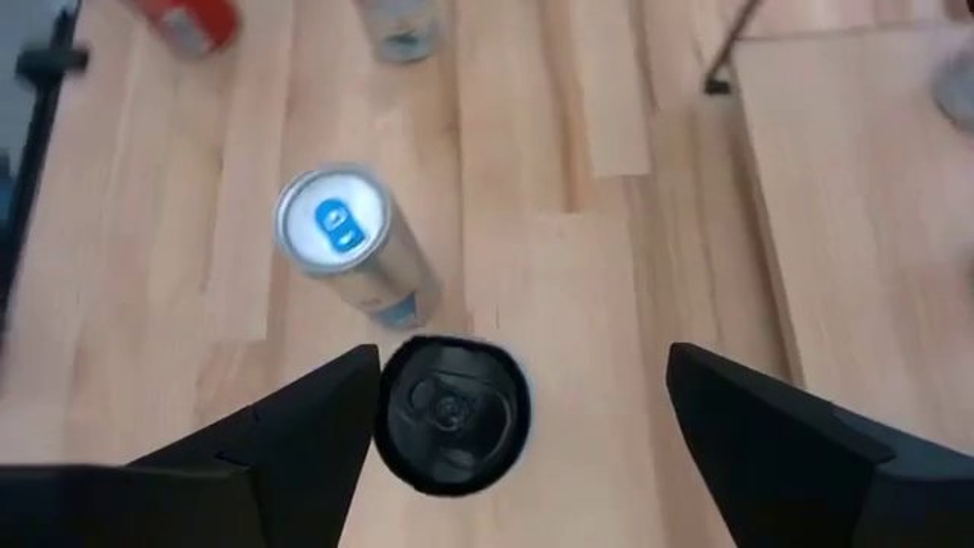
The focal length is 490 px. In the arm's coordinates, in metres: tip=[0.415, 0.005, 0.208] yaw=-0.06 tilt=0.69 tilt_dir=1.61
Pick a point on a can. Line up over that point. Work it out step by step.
Can: at (346, 238)
Going straight down, the gripper lands at: (530, 389)
Gap right in the image ≈ -0.076 m
Gap up in the image ≈ 0.065 m
Image right, in the arm's axes = (cos(yaw), sin(yaw)) = (cos(-0.06), sin(-0.06)) = (0.998, -0.060)
Image up, in the arm's axes = (-sin(yaw), cos(yaw)) = (0.060, 0.998)
Move = gap right × image right + gap up × image up = -0.076 × (0.998, -0.060) + 0.065 × (0.060, 0.998) = (-0.072, 0.069) m
New position = tip + move = (0.415, 0.005) + (-0.072, 0.069) = (0.343, 0.074) m
Distance to move = √((-0.072)² + 0.069²) = 0.100 m
Lined up before the move (within 0.02 m)? 0.100 ≥ 0.02, so no
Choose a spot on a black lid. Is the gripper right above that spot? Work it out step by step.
Black lid: at (454, 396)
Going straight down, the gripper lands at: (530, 389)
Gap right in the image ≈ -0.026 m
Gap up in the image ≈ -0.003 m
Image right, in the arm's axes = (cos(yaw), sin(yaw)) = (cos(-0.06), sin(-0.06)) = (0.998, -0.060)
Image up, in the arm's axes = (-sin(yaw), cos(yaw)) = (0.060, 0.998)
Move = gap right × image right + gap up × image up = -0.026 × (0.998, -0.060) + (-0.003) × (0.060, 0.998) = (-0.026, -0.001) m
New position = tip + move = (0.415, 0.005) + (-0.026, -0.001) = (0.389, 0.004) m
Distance to move = √((-0.026)² + (-0.001)²) = 0.026 m
Lined up (within 0.02 m)? 0.026 ≥ 0.02, so no
